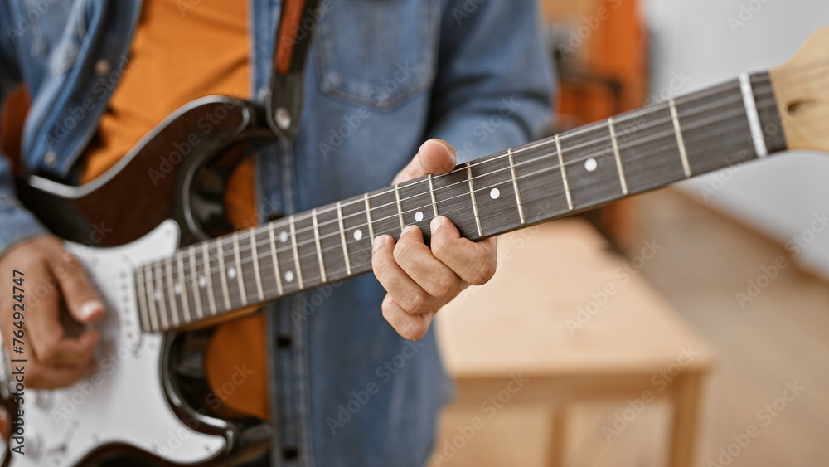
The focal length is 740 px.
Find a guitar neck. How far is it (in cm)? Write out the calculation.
Position in the image: (468, 202)
Edge pixels: (140, 302), (777, 108)
Apparent size = √((777 - 140)² + (302 - 108)²) = 666 px
True size ≈ 39.6 cm
Depth = focal length × true size / apparent size = 740 × 39.6 / 666 = 44.0 cm
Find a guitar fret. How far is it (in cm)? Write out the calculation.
Position in the image: (753, 116)
Edge pixels: (743, 73), (762, 158)
Apparent size = √((762 - 743)² + (158 - 73)²) = 87 px
True size ≈ 4.4 cm
Depth = focal length × true size / apparent size = 740 × 4.4 / 87 = 37.4 cm
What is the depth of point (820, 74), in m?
0.360
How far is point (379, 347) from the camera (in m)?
0.632
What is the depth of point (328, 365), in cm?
62.0
